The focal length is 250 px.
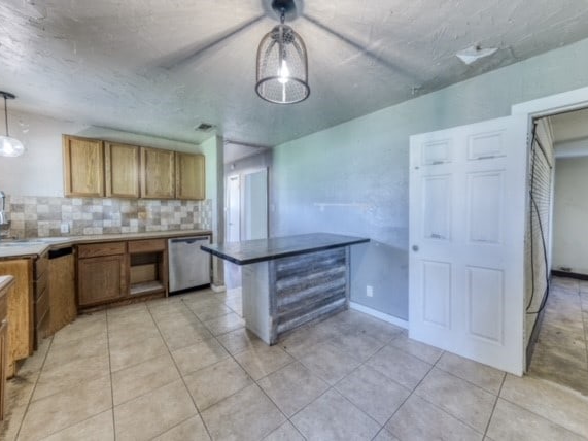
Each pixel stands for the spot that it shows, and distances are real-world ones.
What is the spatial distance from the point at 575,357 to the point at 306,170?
332 cm

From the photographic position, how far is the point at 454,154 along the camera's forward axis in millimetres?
2055

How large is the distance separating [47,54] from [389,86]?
256cm

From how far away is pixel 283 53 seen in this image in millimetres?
1252

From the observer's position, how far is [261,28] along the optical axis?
4.92ft

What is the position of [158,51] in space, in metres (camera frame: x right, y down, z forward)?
(-0.91, -1.13, 1.71)

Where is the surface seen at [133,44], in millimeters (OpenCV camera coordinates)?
(-1029, -1128, 1648)

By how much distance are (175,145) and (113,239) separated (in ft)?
5.57

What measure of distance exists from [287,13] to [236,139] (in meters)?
2.64

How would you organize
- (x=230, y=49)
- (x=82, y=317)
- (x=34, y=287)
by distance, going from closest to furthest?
(x=230, y=49), (x=34, y=287), (x=82, y=317)

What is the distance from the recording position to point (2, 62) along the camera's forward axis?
6.17 ft

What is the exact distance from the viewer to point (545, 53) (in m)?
1.69

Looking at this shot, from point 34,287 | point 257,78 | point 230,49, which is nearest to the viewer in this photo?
point 257,78

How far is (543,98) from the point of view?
1.71 m

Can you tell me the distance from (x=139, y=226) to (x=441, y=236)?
12.5ft

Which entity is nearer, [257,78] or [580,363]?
[257,78]

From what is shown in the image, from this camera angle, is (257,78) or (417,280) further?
(417,280)

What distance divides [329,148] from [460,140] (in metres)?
1.64

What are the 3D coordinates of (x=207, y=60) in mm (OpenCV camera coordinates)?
(-615, -1144, 1817)

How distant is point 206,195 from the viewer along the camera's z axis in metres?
4.06

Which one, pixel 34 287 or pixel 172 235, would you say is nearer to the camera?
pixel 34 287

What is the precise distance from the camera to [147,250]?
328 cm

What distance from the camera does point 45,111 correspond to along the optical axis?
2.84 m
